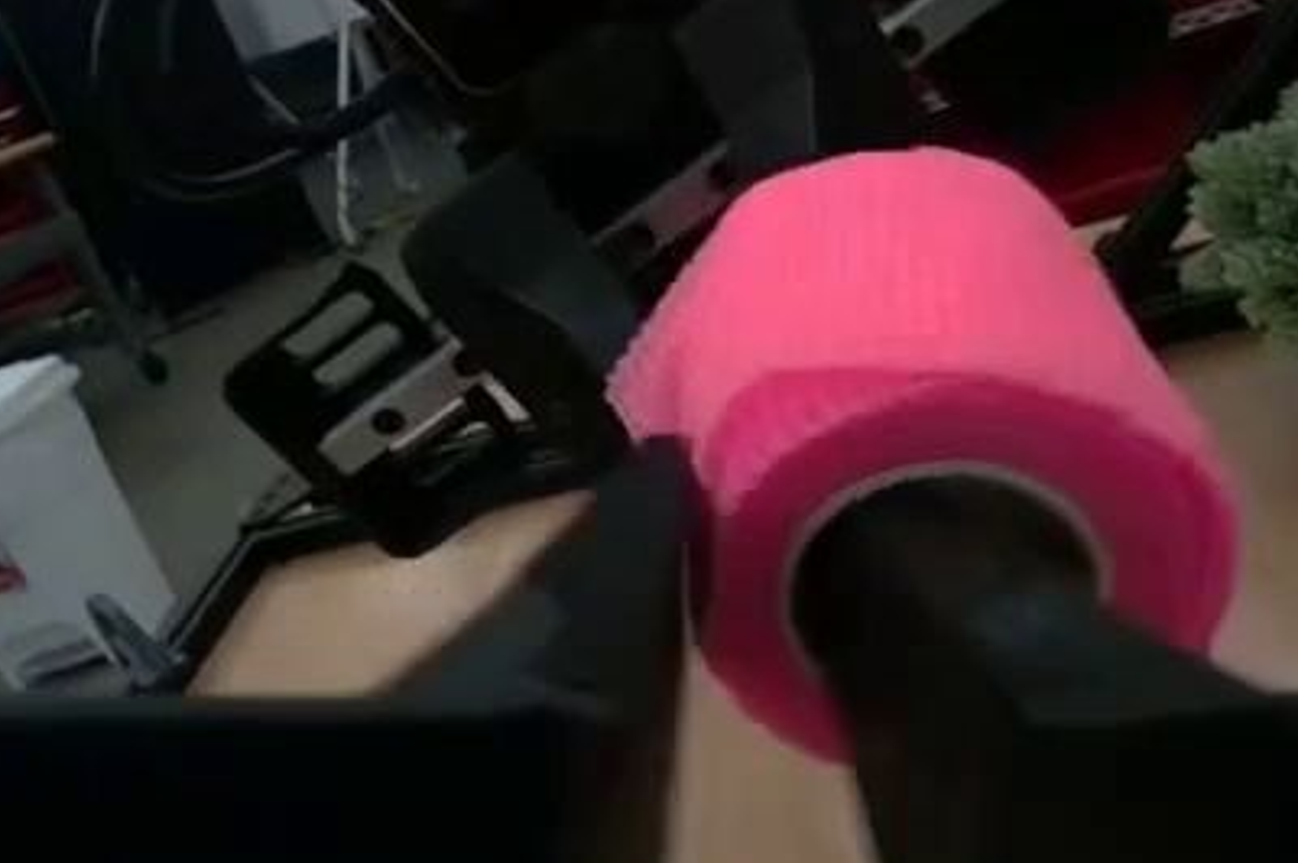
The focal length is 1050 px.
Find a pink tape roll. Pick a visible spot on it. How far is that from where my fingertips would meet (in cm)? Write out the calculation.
Where the fingertips would meet: at (752, 488), depth ≈ 11.0 cm
Pink tape roll: at (890, 332), depth ≈ 9.6 cm
Ahead = object depth − fingertip depth = 9.6 − 11.0 = -1.4 cm
Right of the fingertips ≈ 1.1 cm
Down from the fingertips ≈ -1.6 cm
Straight-line distance = √(ahead² + right² + down²) = √((-1.4)² + 1.1² + (-1.6)²) = 2.4 cm
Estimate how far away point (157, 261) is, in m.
4.161
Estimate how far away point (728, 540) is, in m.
0.093
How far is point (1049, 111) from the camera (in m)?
0.199
